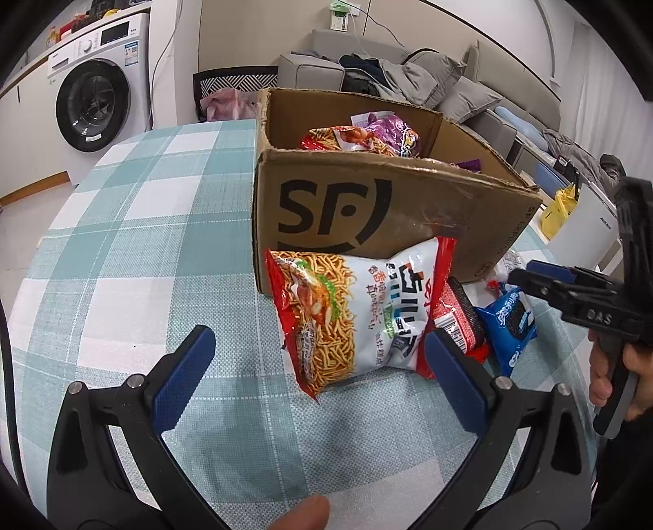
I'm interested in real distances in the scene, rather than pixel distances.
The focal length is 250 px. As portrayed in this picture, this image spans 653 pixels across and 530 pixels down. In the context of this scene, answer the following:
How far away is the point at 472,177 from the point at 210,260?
7.31 inches

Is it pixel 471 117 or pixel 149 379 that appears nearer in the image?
pixel 149 379

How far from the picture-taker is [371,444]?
10.8cm

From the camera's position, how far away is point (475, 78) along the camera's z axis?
4.309 feet

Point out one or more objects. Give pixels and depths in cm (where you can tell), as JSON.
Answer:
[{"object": "washing machine", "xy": [94, 102]}, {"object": "brown cardboard box", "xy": [367, 212], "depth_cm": 12.1}]

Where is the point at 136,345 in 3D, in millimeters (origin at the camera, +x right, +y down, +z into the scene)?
(-118, 58, 123)

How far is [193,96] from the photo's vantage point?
114.3 centimetres

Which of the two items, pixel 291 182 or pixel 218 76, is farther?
pixel 218 76

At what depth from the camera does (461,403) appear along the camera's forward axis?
0.219 feet

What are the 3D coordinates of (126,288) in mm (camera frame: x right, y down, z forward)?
(-146, 25, 148)

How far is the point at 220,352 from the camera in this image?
135mm

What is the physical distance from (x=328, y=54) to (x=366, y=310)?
5.243 feet

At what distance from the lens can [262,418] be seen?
112mm

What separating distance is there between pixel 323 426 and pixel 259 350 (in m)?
0.059

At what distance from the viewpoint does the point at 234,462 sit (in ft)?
0.301

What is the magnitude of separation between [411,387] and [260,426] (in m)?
0.093

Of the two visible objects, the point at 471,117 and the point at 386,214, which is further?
the point at 471,117

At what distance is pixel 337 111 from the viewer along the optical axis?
0.214 meters
